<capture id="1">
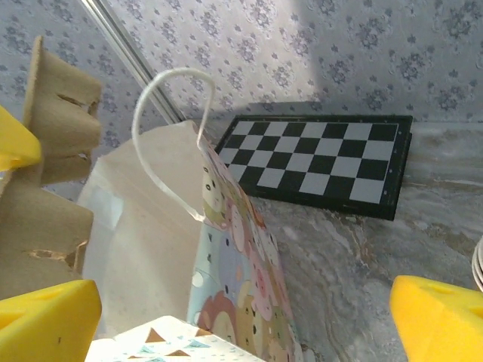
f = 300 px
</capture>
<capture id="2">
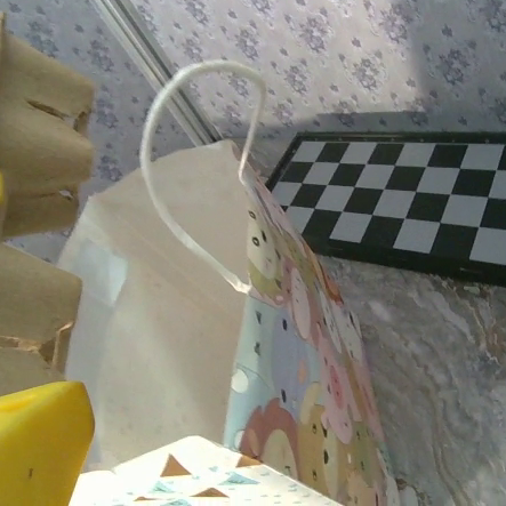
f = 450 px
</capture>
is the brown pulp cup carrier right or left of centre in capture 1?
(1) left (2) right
1
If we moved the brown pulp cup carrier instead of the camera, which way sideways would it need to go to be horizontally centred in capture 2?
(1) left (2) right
2
